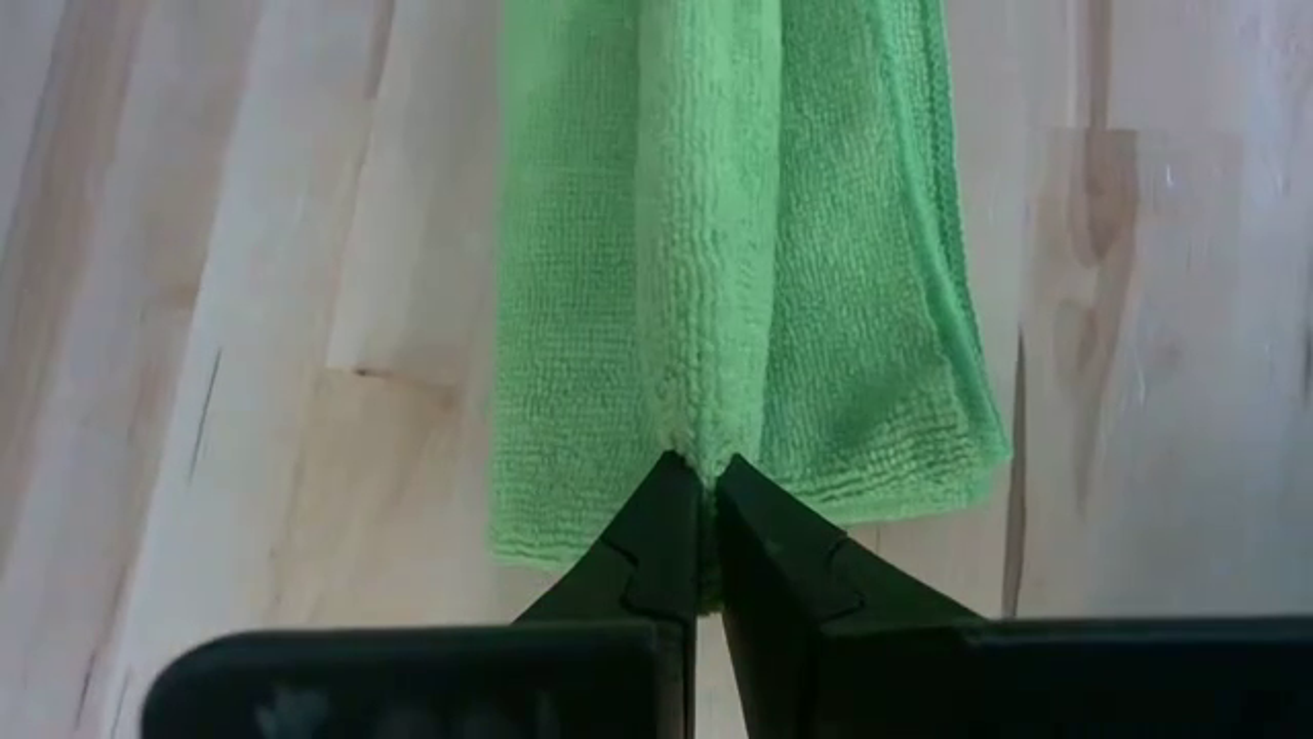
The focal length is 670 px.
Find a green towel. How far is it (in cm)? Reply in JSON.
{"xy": [735, 317], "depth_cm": 11.3}
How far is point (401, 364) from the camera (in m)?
0.180
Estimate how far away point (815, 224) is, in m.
0.140
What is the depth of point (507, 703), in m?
0.035
